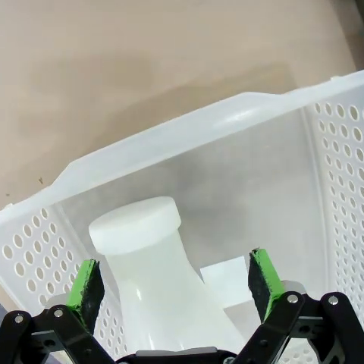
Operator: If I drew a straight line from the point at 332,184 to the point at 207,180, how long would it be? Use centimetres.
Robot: around 8.9 cm
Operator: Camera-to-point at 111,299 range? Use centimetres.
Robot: around 19.6 cm
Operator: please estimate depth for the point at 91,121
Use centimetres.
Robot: around 16.1 cm
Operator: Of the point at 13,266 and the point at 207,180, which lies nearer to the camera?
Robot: the point at 13,266
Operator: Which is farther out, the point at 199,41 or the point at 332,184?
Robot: the point at 332,184
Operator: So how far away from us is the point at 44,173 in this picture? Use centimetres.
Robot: around 17.1 cm
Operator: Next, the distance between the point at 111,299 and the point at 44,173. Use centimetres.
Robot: around 10.9 cm
